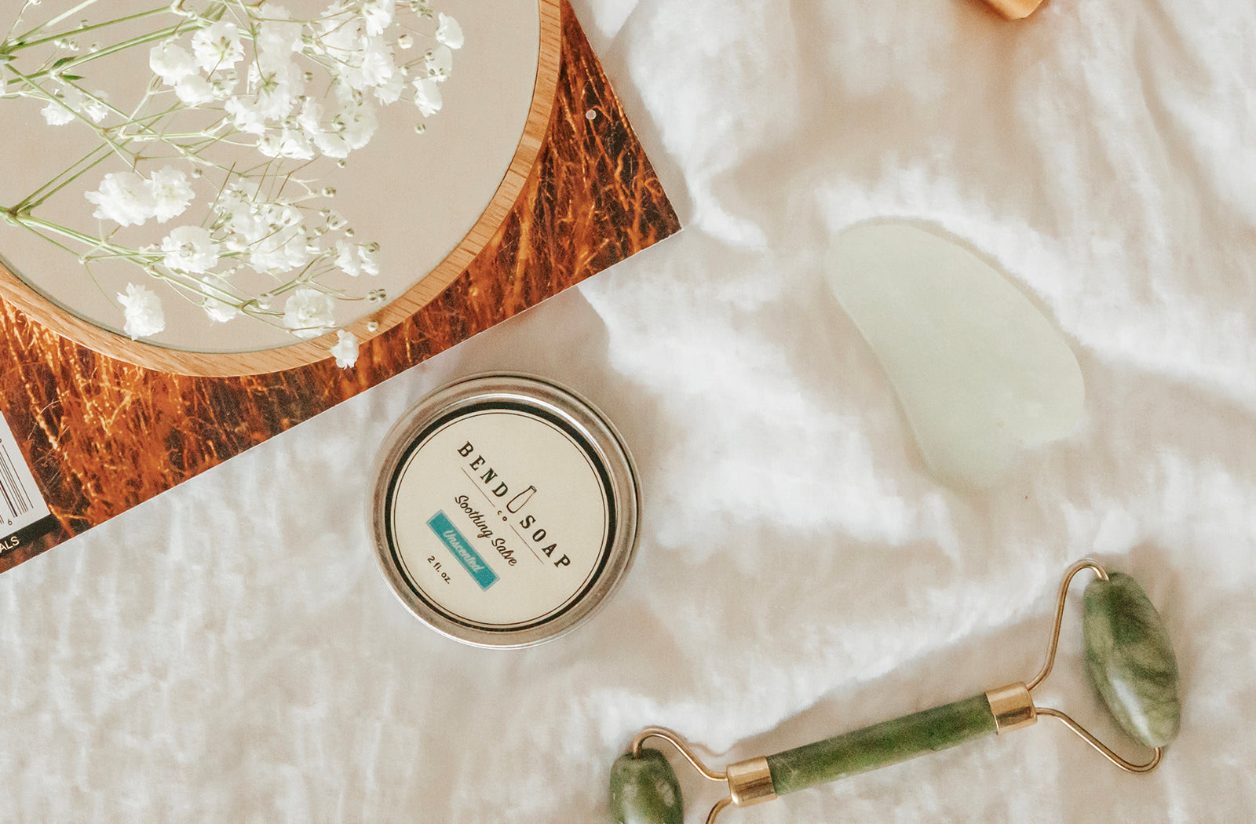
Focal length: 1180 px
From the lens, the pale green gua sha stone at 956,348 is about 29.2 centimetres away.
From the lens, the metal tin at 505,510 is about 28.2 centimetres away.
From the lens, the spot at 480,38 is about 25.0 centimetres away.
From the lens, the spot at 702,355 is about 28.9 centimetres away.
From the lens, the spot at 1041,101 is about 28.8 centimetres away.
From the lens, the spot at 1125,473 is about 29.0 centimetres away.
